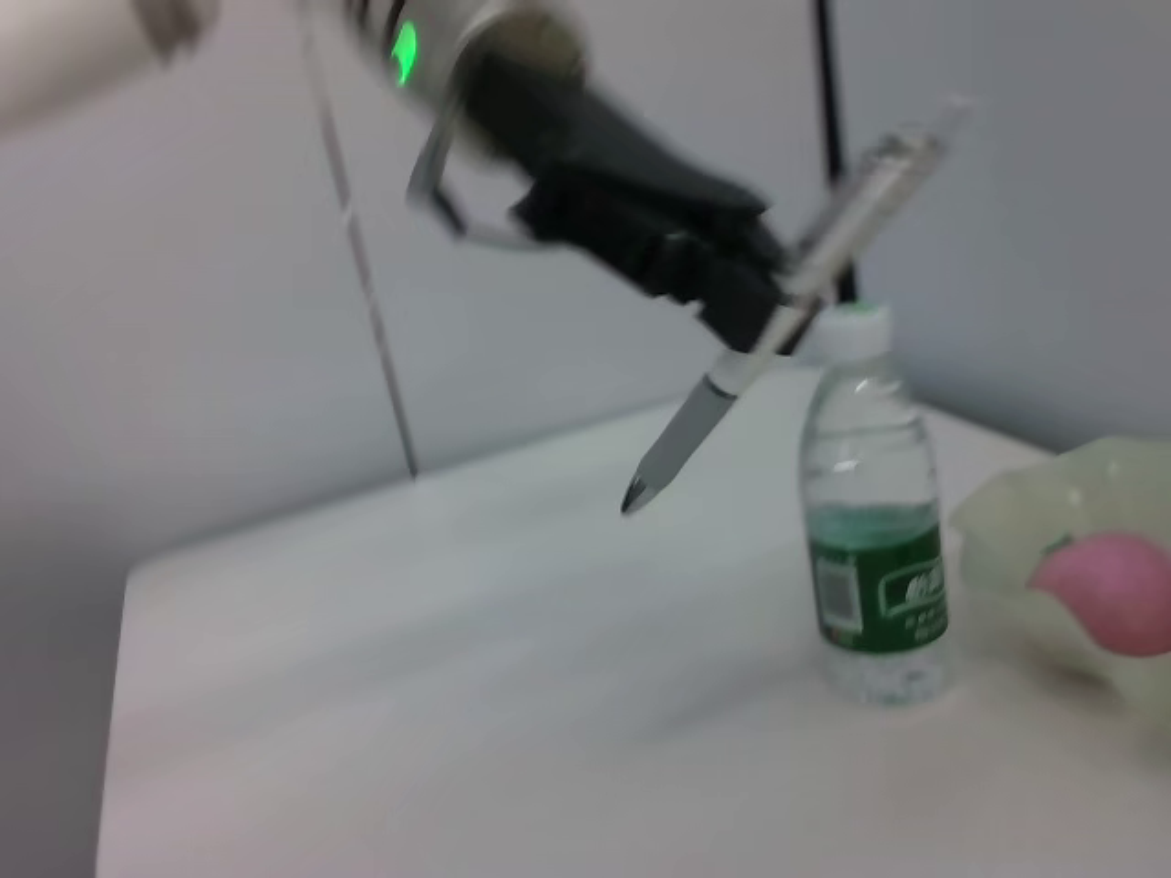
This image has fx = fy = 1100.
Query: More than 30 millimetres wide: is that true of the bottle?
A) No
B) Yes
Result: B
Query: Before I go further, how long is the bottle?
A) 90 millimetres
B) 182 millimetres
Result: B
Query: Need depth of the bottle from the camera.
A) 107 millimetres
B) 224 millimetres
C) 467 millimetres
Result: C
